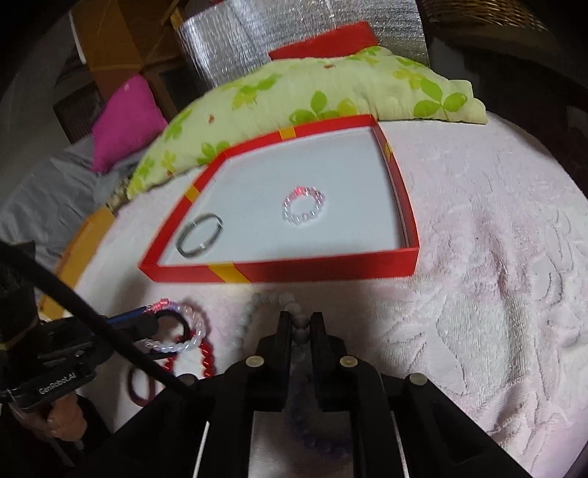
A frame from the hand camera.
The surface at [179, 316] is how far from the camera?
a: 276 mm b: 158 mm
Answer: b
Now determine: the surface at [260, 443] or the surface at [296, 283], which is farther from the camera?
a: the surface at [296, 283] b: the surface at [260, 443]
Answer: a
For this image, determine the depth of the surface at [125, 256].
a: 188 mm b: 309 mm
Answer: b
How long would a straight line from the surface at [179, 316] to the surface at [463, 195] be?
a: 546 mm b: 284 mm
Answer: b
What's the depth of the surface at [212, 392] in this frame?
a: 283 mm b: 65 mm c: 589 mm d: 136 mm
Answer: b
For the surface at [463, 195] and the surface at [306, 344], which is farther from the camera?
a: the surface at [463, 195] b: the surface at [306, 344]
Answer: a
